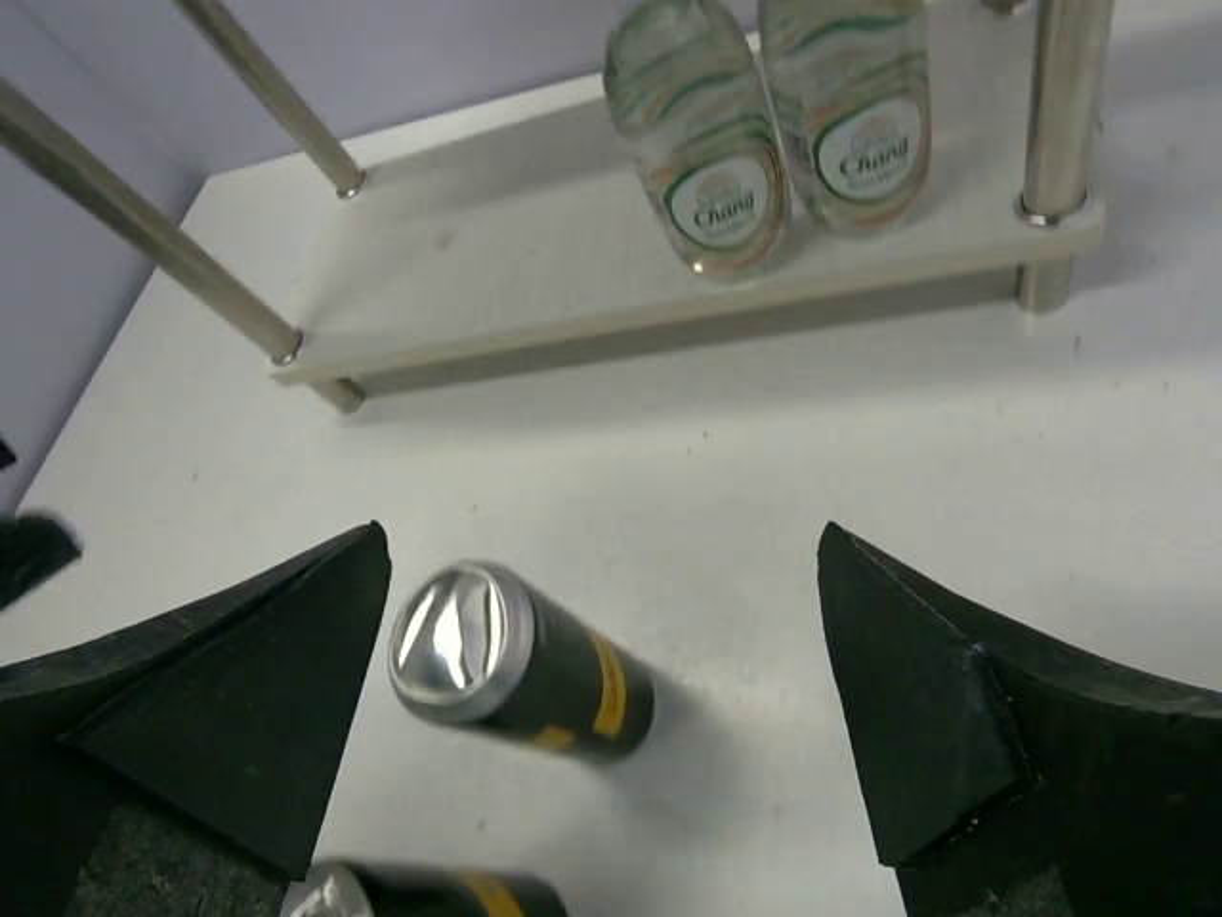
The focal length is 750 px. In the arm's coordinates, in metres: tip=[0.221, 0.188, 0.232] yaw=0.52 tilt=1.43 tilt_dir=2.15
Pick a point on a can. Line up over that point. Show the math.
Can: pixel (489, 658)
Where the gripper would land: (825, 741)
Error right in the picture ~ -0.078 m
Error up in the picture ~ 0.008 m
Picture right, in the arm's axes = (cos(yaw), sin(yaw)) = (cos(0.52), sin(0.52)) = (0.868, 0.497)
Picture up, in the arm's axes = (-sin(yaw), cos(yaw)) = (-0.497, 0.868)
Move = error right * picture right + error up * picture up = -0.078 * (0.868, 0.497) + 0.008 * (-0.497, 0.868) = (-0.072, -0.032) m
Target = tip + move = (0.221, 0.188) + (-0.072, -0.032) = (0.149, 0.156) m
Distance to move = sqrt((-0.072)**2 + (-0.032)**2) = 0.079 m
Already lined up (within 0.02 m)? 0.079 >= 0.02, so no
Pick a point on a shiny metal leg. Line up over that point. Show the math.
Shiny metal leg: pixel (1075, 27)
Where the gripper would land: (825, 741)
Error right in the picture ~ 0.145 m
Error up in the picture ~ 0.204 m
Picture right, in the arm's axes = (cos(yaw), sin(yaw)) = (cos(0.52), sin(0.52)) = (0.868, 0.497)
Picture up, in the arm's axes = (-sin(yaw), cos(yaw)) = (-0.497, 0.868)
Move = error right * picture right + error up * picture up = 0.145 * (0.868, 0.497) + 0.204 * (-0.497, 0.868) = (0.024, 0.249) m
Target = tip + move = (0.221, 0.188) + (0.024, 0.249) = (0.245, 0.437) m
Distance to move = sqrt(0.024**2 + 0.249**2) = 0.250 m
Already lined up (within 0.02 m)? 0.250 >= 0.02, so no
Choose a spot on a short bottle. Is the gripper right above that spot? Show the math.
Short bottle: pixel (680, 77)
Where the gripper would land: (825, 741)
Error right in the picture ~ 0.007 m, after correcting for the viewing angle (in raw pixels, the point is left of the landing spot)
Error up in the picture ~ 0.218 m
Picture right, in the arm's axes = (cos(yaw), sin(yaw)) = (cos(0.52), sin(0.52)) = (0.868, 0.497)
Picture up, in the arm's axes = (-sin(yaw), cos(yaw)) = (-0.497, 0.868)
Move = error right * picture right + error up * picture up = 0.007 * (0.868, 0.497) + 0.218 * (-0.497, 0.868) = (-0.102, 0.193) m
Target = tip + move = (0.221, 0.188) + (-0.102, 0.193) = (0.119, 0.381) m
Distance to move = sqrt((-0.102)**2 + 0.193**2) = 0.218 m
Lined up (within 0.02 m)? 0.218 >= 0.02, so no
